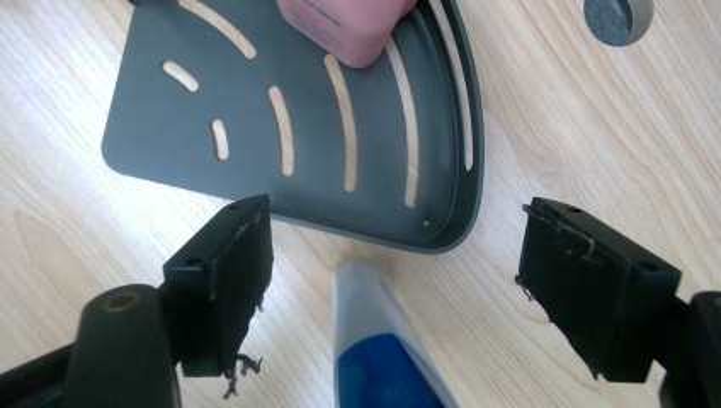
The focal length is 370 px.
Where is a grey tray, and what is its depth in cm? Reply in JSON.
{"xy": [158, 148], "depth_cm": 22.6}
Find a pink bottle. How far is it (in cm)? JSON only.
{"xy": [349, 26], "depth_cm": 16.8}
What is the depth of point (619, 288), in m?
0.068
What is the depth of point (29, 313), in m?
0.226
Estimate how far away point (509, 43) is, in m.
0.243
